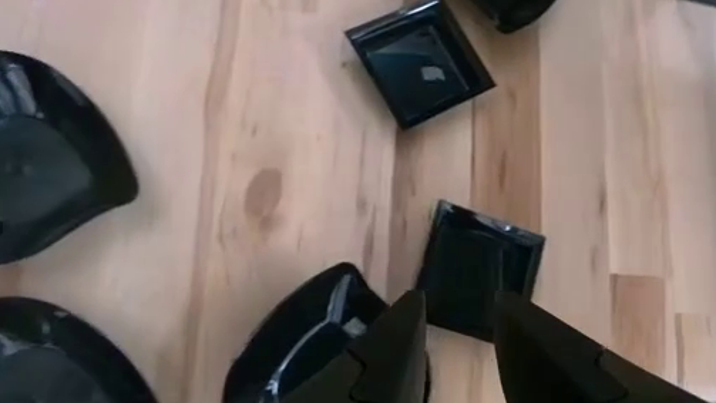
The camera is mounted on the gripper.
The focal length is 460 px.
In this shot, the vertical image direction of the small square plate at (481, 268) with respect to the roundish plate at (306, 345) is up.
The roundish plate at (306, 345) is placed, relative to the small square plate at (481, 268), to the left in this shot.
